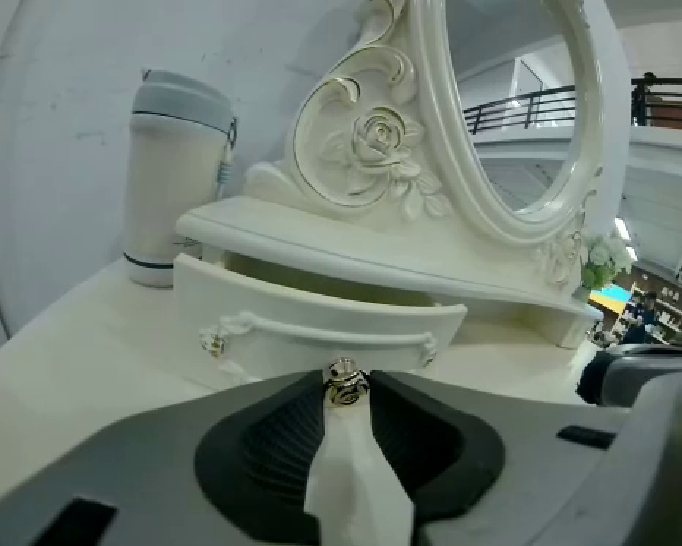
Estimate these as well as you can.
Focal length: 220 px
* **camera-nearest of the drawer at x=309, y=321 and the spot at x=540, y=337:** the drawer at x=309, y=321
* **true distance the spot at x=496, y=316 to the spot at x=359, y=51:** 457 millimeters
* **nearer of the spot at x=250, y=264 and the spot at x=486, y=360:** the spot at x=250, y=264
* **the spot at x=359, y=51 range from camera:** 164 millimeters
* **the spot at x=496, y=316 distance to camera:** 356 millimeters
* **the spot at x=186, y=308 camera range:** 108 millimeters
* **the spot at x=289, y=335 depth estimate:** 111 millimeters
